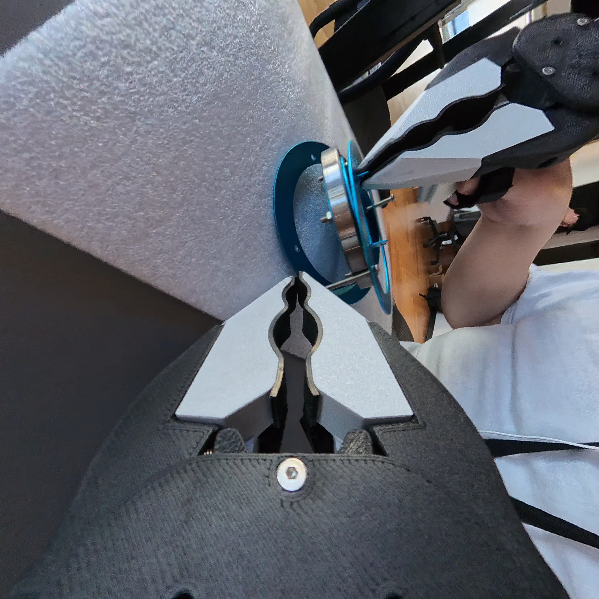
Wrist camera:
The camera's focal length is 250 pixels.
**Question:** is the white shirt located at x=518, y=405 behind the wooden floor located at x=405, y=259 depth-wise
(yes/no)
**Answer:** No.

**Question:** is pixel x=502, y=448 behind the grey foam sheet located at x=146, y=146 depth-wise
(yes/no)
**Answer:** Yes.

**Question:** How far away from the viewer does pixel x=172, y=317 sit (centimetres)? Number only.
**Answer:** 10.4

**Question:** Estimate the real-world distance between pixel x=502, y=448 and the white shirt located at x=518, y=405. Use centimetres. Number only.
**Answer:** 4.5

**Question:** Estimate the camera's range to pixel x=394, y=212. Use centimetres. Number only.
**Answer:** 253.2

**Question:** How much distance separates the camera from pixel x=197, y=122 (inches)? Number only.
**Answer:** 4.8

